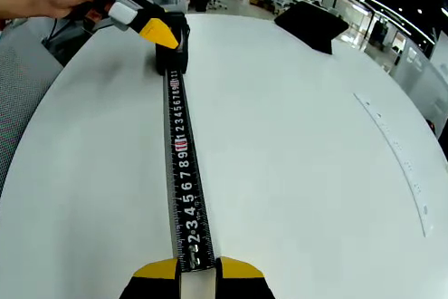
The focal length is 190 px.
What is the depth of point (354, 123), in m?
0.203
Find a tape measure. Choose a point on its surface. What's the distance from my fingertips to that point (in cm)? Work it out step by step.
Where the fingertips would meet: pixel (204, 252), depth ≈ 12.5 cm
Tape measure: pixel (195, 254), depth ≈ 11.4 cm
Ahead = object depth − fingertip depth = 11.4 − 12.5 = -1.1 cm
Right of the fingertips ≈ -0.6 cm
Down from the fingertips ≈ -0.4 cm
Straight-line distance = √(ahead² + right² + down²) = √((-1.1)² + (-0.6)² + (-0.4)²) = 1.3 cm
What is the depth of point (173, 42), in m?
0.223
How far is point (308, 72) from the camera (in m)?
0.277
